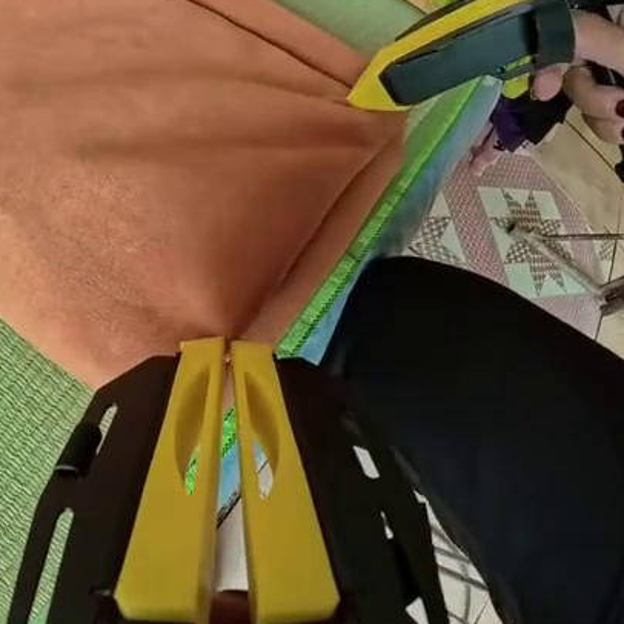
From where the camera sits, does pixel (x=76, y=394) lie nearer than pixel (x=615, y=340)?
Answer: Yep.
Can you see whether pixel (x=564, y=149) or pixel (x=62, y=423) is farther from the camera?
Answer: Pixel (x=564, y=149).
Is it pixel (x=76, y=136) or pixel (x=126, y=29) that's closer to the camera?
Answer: Pixel (x=76, y=136).
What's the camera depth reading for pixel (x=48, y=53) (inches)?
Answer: Approx. 10.3 inches.
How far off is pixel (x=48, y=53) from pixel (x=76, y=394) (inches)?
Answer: Approx. 10.6 inches.
